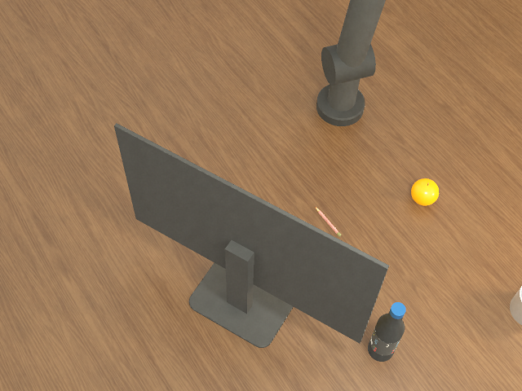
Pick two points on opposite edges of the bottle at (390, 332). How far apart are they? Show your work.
Actual span ≈ 5.7 cm
Opposite edges: (376, 325), (401, 338)
Span in the image = √((401 - 376)² + (338 - 325)²) = 28 px
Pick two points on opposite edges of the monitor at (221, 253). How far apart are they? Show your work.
Actual span ≈ 58.1 cm
Opposite edges: (133, 207), (365, 328)
Span in the image = √((365 - 133)² + (328 - 207)²) = 262 px
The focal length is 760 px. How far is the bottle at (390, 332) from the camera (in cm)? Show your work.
Distance from the camera = focal length × actual span / span in the image = 760 × 5.7 / 28 = 154.7 cm
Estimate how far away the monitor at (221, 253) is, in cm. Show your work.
Distance from the camera = focal length × actual span / span in the image = 760 × 58.1 / 262 = 168.5 cm
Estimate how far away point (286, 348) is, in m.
1.739
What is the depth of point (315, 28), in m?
2.264
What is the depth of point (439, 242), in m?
1.892
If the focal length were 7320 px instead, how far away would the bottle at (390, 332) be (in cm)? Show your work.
Distance from the camera = focal length × actual span / span in the image = 7320 × 5.7 / 28 = 1490.1 cm
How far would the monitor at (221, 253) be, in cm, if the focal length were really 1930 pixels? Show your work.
Distance from the camera = focal length × actual span / span in the image = 1930 × 58.1 / 262 = 428.0 cm
